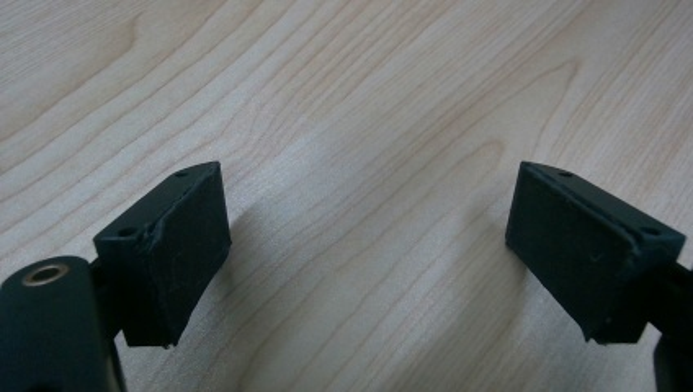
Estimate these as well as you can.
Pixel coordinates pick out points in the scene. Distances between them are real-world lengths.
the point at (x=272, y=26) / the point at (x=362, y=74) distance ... 41 millimeters.
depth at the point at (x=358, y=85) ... 128 millimeters.
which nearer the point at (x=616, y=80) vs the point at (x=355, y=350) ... The point at (x=355, y=350).
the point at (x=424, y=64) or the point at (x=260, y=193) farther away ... The point at (x=424, y=64).
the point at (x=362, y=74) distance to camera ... 129 millimeters.
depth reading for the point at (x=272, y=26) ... 137 millimeters.
